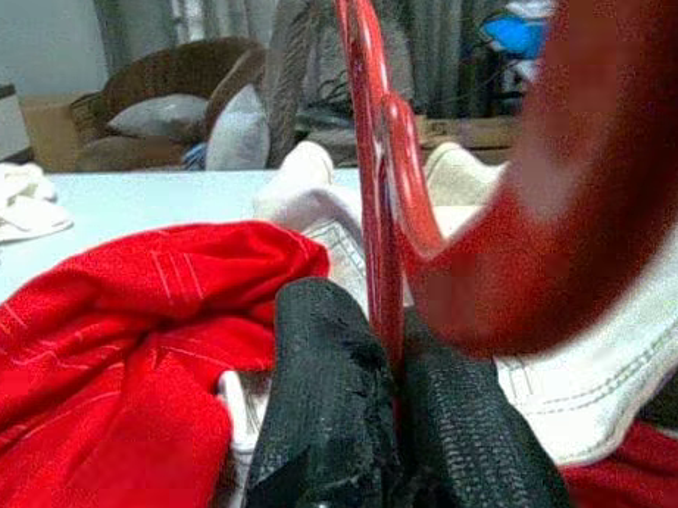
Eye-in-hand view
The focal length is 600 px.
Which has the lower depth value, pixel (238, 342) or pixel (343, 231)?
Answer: Pixel (238, 342)
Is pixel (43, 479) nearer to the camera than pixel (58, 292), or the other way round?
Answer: Pixel (43, 479)
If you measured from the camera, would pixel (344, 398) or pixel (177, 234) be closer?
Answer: Pixel (344, 398)
